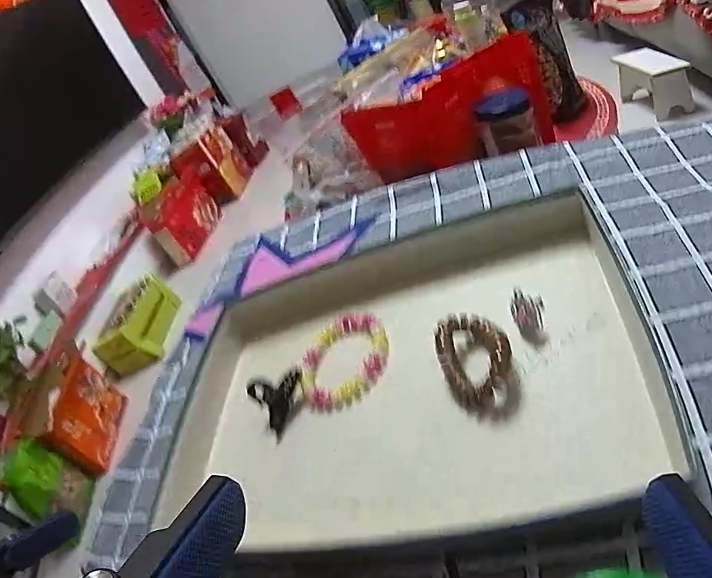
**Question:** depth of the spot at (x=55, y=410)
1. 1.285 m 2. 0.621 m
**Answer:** 1

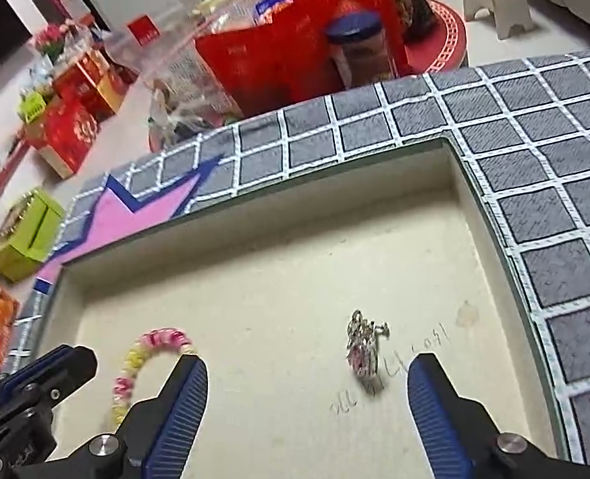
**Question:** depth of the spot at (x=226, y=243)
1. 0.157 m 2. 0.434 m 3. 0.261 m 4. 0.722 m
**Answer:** 3

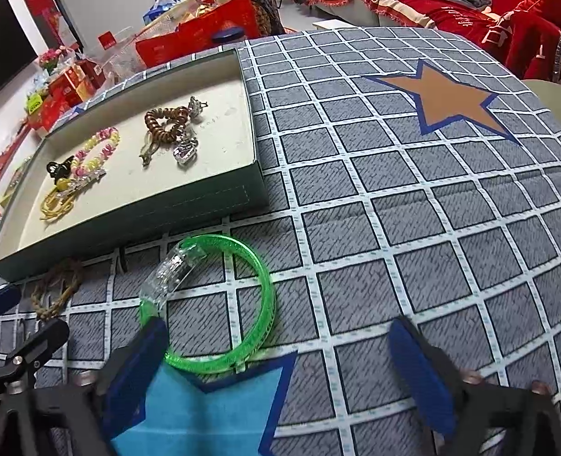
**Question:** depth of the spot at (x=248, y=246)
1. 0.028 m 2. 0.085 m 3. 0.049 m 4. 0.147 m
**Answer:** 4

